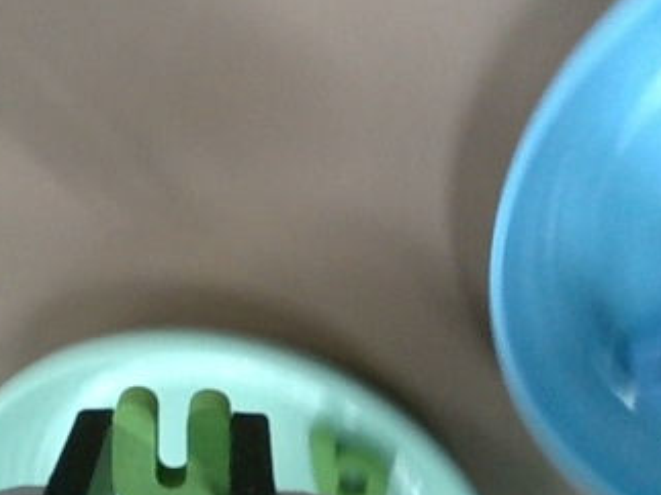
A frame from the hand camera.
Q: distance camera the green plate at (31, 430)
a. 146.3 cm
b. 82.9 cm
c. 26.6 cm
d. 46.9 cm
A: c. 26.6 cm
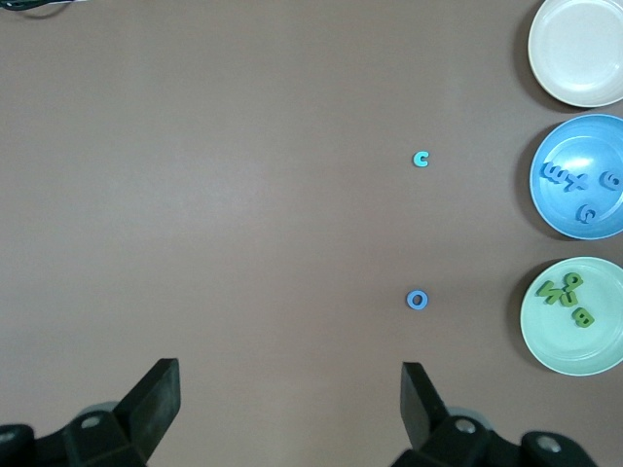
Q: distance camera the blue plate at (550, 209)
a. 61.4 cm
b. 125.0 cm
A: a. 61.4 cm
